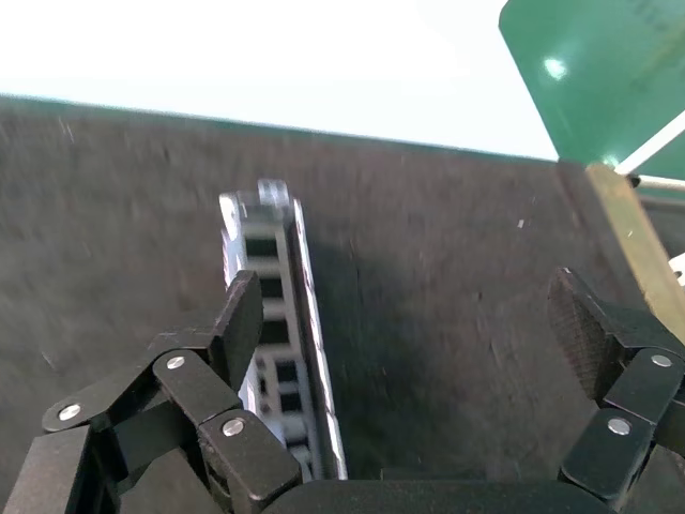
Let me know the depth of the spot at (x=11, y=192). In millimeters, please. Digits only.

202

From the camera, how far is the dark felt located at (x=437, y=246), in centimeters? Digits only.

26.0

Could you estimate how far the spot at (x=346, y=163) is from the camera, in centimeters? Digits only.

27.0

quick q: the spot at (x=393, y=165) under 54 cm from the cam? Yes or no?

yes

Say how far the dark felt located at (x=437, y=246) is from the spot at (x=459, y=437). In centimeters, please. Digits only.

10.3

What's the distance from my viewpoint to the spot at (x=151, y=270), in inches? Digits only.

8.0

